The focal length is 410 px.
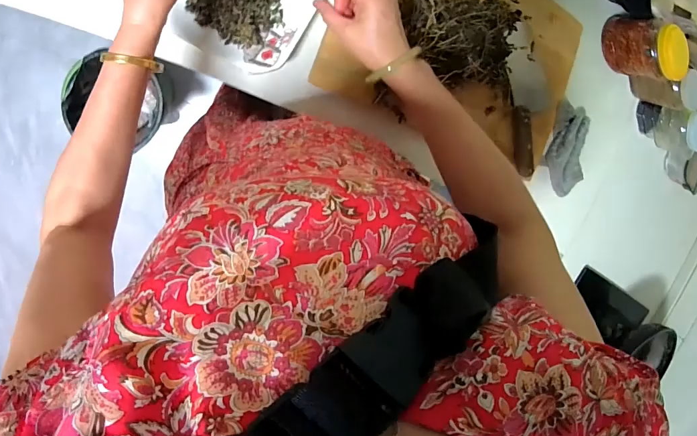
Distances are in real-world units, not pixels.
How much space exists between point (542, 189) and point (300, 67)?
494 millimetres

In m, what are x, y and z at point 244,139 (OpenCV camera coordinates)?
(-0.111, -0.085, 0.428)

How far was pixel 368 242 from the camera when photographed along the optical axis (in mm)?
202

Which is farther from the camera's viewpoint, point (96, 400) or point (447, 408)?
point (447, 408)

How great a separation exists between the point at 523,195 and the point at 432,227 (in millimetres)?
182

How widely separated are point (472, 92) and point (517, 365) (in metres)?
0.499

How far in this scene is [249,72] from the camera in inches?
19.08

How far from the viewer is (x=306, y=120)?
1.467 feet

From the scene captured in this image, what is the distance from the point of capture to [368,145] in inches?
17.16

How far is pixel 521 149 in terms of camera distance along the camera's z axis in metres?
0.628

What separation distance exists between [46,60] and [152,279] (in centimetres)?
137.4

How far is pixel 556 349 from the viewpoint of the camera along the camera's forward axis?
0.174 metres

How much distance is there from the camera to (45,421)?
12.3 centimetres

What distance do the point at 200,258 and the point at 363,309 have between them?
0.077 metres

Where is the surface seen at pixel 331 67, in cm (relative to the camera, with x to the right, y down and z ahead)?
(-1.6, -19.6, 51.5)

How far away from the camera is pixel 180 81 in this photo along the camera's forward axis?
46.89 inches

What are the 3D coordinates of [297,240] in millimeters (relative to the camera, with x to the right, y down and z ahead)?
(-25, 11, 201)

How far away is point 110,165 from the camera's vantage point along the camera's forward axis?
29.6 cm

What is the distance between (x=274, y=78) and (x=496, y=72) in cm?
31.0
